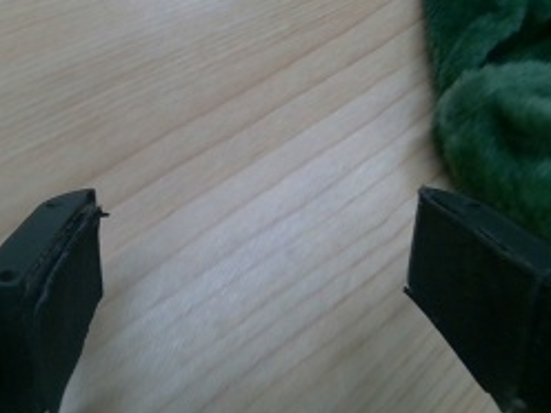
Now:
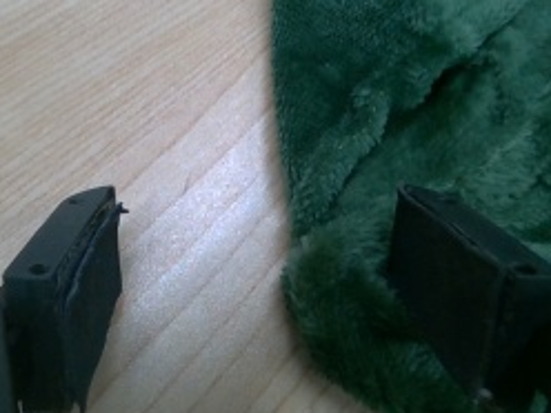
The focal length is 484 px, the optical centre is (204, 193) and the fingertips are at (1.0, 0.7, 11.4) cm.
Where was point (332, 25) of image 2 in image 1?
out of view
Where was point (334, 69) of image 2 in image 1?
out of view
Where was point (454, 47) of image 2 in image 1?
out of view
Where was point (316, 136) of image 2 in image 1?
[465, 25]
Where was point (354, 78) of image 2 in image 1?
out of view
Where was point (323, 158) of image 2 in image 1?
[472, 33]
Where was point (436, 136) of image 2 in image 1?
out of view
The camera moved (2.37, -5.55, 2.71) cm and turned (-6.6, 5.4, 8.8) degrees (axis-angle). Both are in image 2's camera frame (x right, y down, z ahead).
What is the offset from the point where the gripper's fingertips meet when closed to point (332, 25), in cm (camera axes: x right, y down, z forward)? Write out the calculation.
Match in image 1: out of view, so can't triangulate
Depth: about 12.1 cm
Right of the camera = (x - centre x) * depth / focal length = (332 - 204) * 12.1 / 484 = 3.2 cm
Down from the camera = (y - centre y) * depth / focal length = (25 - 193) * 12.1 / 484 = -4.2 cm
Offset = (right, down, depth) - fingertips = (3.2, -4.2, 12.1) - (1.0, 0.7, 11.4) = (2.2, -4.9, 0.7) cm
Between the fingers? no
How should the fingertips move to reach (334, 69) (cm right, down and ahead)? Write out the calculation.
Match in image 1: out of view, so can't triangulate
Depth: about 10.9 cm
Right of the camera = (x - centre x) * depth / focal length = (334 - 204) * 10.9 / 484 = 2.9 cm
Down from the camera = (y - centre y) * depth / focal length = (69 - 193) * 10.9 / 484 = -2.8 cm
Offset = (right, down, depth) - fingertips = (2.9, -2.8, 10.9) - (1.0, 0.7, 11.4) = (1.9, -3.5, -0.5) cm
Between the fingers? no
